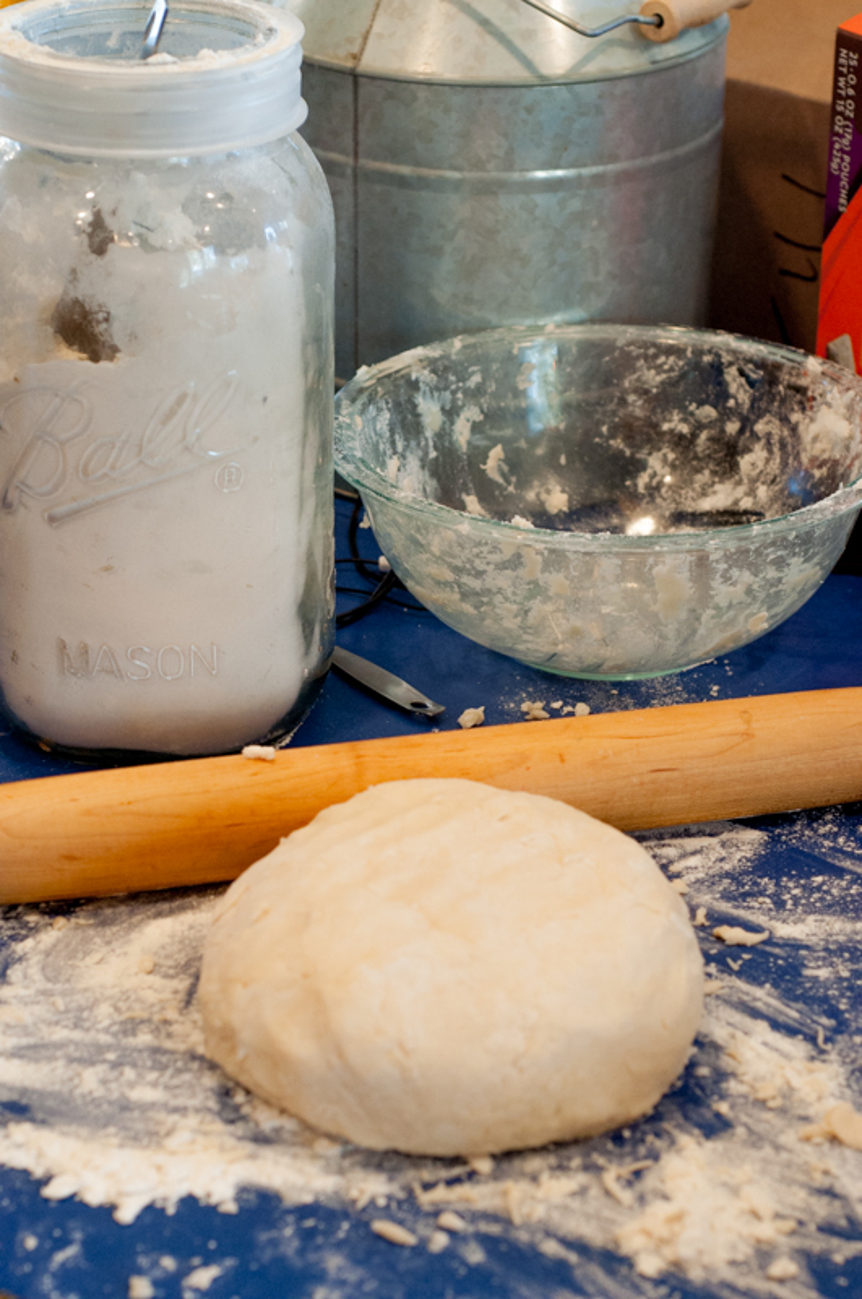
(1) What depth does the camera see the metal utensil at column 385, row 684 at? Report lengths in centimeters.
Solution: ~67.2 cm.
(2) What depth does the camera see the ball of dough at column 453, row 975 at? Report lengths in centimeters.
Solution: ~50.6 cm.
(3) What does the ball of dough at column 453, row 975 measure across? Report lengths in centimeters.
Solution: ~13.3 cm.
